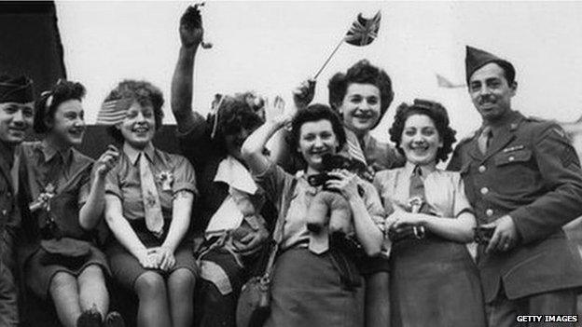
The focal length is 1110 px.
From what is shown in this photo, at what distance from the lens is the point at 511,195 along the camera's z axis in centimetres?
418

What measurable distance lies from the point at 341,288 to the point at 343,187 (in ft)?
1.17

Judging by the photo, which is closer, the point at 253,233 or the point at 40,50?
the point at 253,233

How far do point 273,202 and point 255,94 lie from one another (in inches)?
23.2

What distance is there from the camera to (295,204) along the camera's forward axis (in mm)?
4109

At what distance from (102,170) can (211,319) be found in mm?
677

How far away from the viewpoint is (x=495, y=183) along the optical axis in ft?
13.8

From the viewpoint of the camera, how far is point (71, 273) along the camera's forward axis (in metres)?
4.08

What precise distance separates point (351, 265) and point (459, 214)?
472 millimetres

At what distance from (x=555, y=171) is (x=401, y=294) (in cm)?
73

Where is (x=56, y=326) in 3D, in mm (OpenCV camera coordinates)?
(-873, 607, 4133)

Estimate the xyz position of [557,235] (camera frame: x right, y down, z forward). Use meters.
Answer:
(0.99, 0.27, 4.13)

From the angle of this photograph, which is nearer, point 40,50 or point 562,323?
point 562,323

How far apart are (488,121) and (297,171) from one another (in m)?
0.78

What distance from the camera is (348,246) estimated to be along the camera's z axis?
13.1ft

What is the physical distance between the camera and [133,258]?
4.11 metres

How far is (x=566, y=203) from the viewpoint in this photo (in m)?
4.06

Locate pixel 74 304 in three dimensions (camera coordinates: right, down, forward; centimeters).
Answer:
(-77, 50, 396)

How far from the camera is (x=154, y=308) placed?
13.0 feet

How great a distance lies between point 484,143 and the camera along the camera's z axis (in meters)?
4.36
